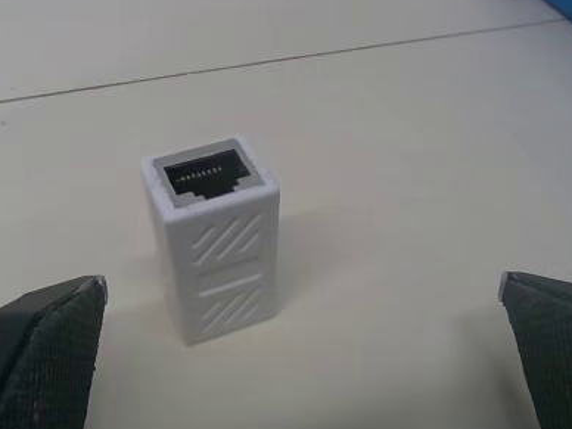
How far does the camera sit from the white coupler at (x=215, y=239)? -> The estimated depth of the white coupler at (x=215, y=239) from the camera is 98 millimetres.
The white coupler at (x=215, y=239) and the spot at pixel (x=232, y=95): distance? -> The 3D distance between the white coupler at (x=215, y=239) and the spot at pixel (x=232, y=95) comes to 90 millimetres.
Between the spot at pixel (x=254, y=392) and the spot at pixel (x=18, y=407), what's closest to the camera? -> Between the spot at pixel (x=254, y=392) and the spot at pixel (x=18, y=407), the one closer to the camera is the spot at pixel (x=18, y=407).
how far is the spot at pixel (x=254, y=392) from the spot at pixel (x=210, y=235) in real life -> The distance of the spot at pixel (x=210, y=235) from the spot at pixel (x=254, y=392) is about 32 millimetres.
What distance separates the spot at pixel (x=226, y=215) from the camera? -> Measured from the camera, the spot at pixel (x=226, y=215) is 96 millimetres away.
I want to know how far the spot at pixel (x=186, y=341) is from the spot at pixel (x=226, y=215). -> The Euclidean distance from the spot at pixel (x=186, y=341) to the spot at pixel (x=226, y=215) measures 31 millimetres.
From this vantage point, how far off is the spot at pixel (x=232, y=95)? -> The spot at pixel (x=232, y=95) appears at a camera distance of 178 millimetres.
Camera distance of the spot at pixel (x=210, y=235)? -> The spot at pixel (x=210, y=235) is at a depth of 97 millimetres.
